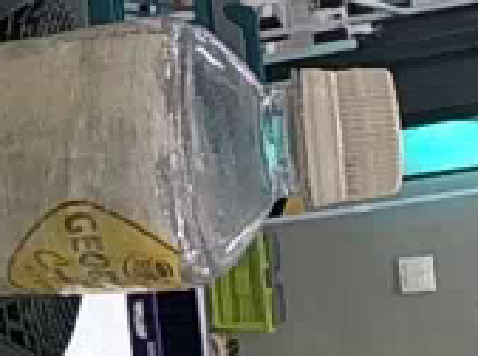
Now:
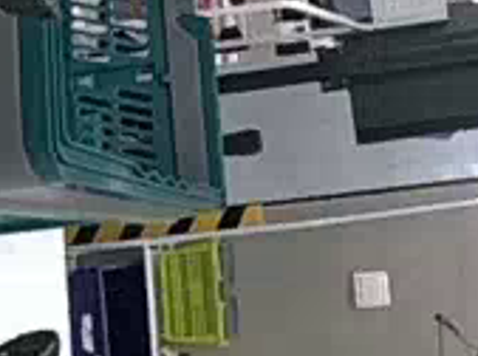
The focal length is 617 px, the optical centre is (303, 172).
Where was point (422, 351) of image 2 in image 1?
[469, 335]
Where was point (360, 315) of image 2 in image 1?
[405, 300]
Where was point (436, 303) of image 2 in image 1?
out of view
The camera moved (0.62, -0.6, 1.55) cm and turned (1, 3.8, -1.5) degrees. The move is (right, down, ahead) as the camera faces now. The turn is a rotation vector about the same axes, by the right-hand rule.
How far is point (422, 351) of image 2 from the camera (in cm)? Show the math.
In image 1: (469, 335)
Lens distortion: small
Corrected for the turn = (469, 335) rotated by (-1, -3.8, 1.5) degrees = (422, 348)
Shift in y = 348 - 351 = -3 px, too small to triangulate
Estimated depth: about 215.4 cm
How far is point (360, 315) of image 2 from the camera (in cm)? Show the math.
In image 1: (405, 300)
Lens distortion: small
Corrected for the turn = (405, 300) rotated by (-1, -3.8, 1.5) degrees = (360, 312)
Shift in y = 312 - 315 = -3 px, too small to triangulate
Estimated depth: about 219.6 cm
